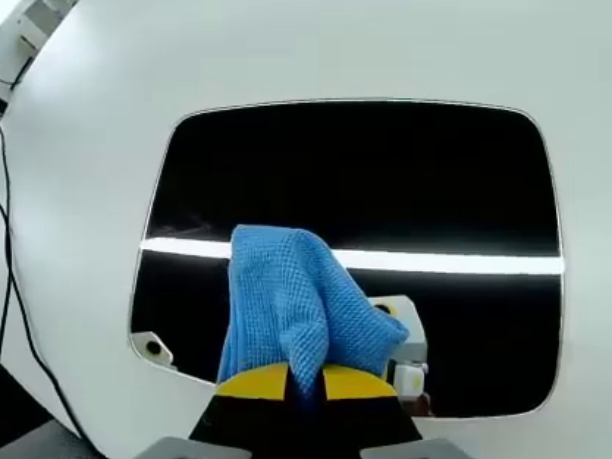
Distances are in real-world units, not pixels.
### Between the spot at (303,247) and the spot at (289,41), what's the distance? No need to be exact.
160 mm.

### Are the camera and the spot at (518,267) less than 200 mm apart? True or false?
True.

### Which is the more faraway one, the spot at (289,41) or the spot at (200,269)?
The spot at (289,41).

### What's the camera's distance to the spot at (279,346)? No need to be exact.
104 mm.

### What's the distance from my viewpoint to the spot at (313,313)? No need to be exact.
104 mm.

